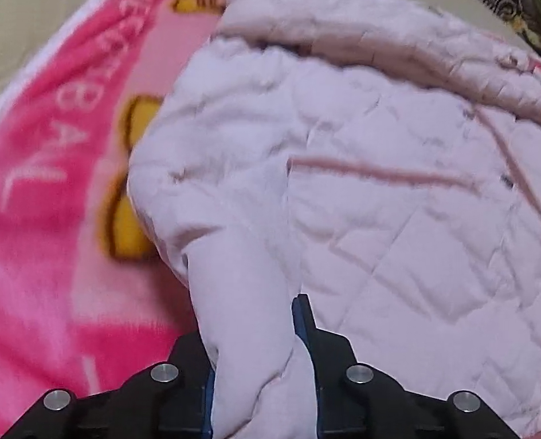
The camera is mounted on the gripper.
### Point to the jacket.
(376, 178)

